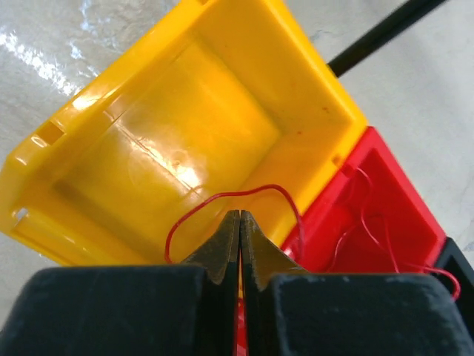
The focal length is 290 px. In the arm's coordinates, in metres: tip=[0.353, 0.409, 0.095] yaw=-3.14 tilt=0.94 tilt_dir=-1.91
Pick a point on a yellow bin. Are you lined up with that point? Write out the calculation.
Yellow bin: at (223, 101)
Going straight down, the gripper lands at: (200, 206)
Gap right in the picture ≈ 0.016 m
Gap up in the picture ≈ 0.078 m
Picture right, in the arm's axes = (cos(yaw), sin(yaw)) = (cos(-3.14), sin(-3.14)) = (-1.000, -0.002)
Picture up, in the arm's axes = (-sin(yaw), cos(yaw)) = (0.002, -1.000)
Move = gap right · picture right + gap up · picture up = 0.016 · (-1.000, -0.002) + 0.078 · (0.002, -1.000) = (-0.016, -0.078) m
Target = tip + move = (0.353, 0.409) + (-0.016, -0.078) = (0.337, 0.331) m
Length of the move = √((-0.016)² + (-0.078)²) = 0.080 m
Lined up (within 0.02 m)? 0.080 ≥ 0.02, so no
